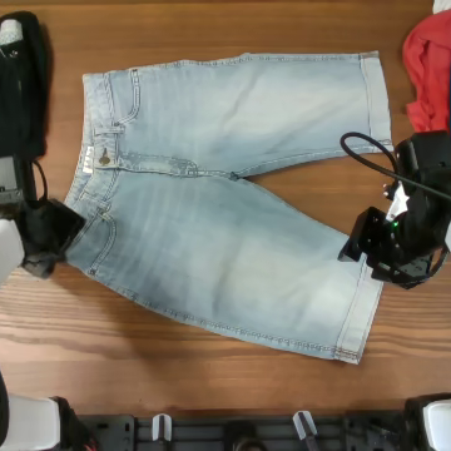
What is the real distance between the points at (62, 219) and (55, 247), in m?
0.042
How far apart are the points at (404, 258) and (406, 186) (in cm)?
9.2
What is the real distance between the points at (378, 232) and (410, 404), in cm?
22.1
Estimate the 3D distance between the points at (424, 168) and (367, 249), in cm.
12.8
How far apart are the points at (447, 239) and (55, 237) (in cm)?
51.0
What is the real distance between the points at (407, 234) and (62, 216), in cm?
47.3
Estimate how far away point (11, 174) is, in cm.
70.5
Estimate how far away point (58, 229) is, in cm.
81.7
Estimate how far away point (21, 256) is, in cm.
63.7
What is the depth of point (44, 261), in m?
0.819
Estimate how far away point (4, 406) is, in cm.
48.5
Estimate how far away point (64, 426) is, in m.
0.697
